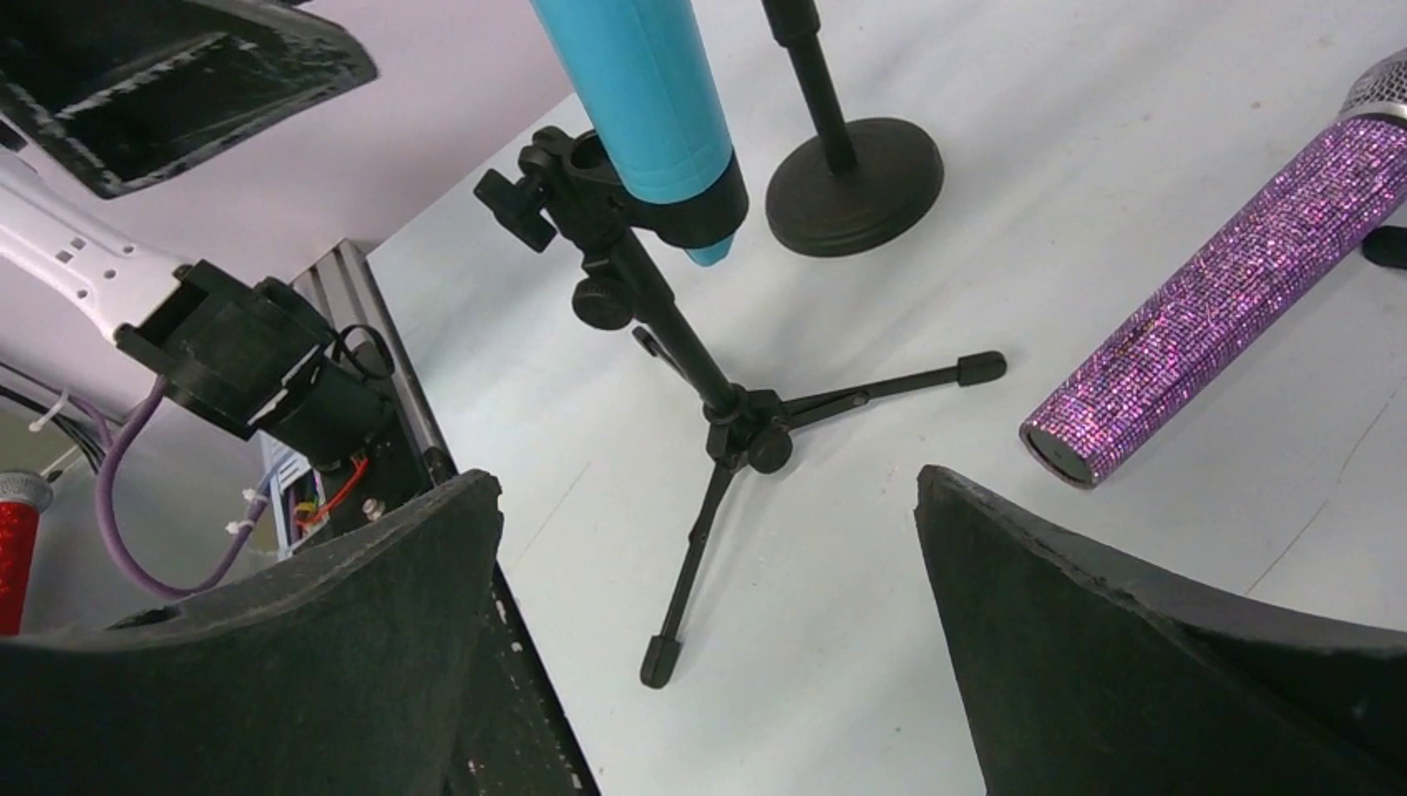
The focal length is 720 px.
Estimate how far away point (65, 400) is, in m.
0.656
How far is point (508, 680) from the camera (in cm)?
34.9
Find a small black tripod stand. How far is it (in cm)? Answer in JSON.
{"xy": [569, 186], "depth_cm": 22.0}
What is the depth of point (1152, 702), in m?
0.071
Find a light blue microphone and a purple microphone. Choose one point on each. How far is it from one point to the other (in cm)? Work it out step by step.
Light blue microphone: at (628, 42), depth ≈ 15.1 cm
Purple microphone: at (1336, 191), depth ≈ 27.3 cm
Gap across the image ≈ 26.0 cm
Depth gap = 27.3 - 15.1 = 12.2 cm
Distance = sqrt(gap across the image^2 + depth gap^2) = sqrt(26.0^2 + 12.2^2) = 28.7 cm
